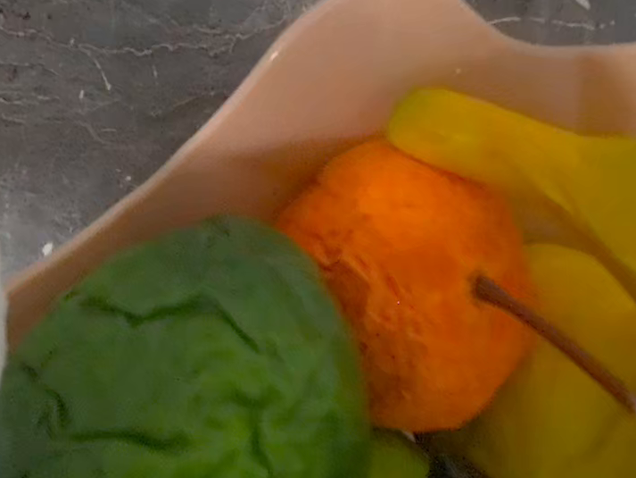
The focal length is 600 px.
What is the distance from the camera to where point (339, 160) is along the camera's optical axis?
125mm

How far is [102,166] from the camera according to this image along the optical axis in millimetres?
159

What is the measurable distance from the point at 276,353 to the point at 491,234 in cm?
5.6

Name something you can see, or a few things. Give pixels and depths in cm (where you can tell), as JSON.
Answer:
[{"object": "plate", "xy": [300, 42], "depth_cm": 10.8}, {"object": "dark green fruit", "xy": [161, 413]}]

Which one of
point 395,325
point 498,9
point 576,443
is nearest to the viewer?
point 395,325

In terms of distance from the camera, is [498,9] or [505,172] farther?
[498,9]

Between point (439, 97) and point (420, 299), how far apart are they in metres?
0.036

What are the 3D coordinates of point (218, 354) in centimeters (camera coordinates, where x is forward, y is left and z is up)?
(8.3, 1.4, -1.4)

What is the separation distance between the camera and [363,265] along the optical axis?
0.379 feet

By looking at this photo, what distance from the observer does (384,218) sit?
4.59 inches

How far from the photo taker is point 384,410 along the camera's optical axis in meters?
0.125

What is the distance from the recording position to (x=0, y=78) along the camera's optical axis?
14.6 cm

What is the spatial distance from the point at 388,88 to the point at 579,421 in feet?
0.232

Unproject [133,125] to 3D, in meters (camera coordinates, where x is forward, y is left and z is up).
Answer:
(0.161, 0.052, 0.030)

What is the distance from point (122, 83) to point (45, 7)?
2.9 centimetres

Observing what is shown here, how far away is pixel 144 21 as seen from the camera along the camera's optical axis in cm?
15.8

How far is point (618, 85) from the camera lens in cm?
14.6

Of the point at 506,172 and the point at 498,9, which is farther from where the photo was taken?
the point at 498,9
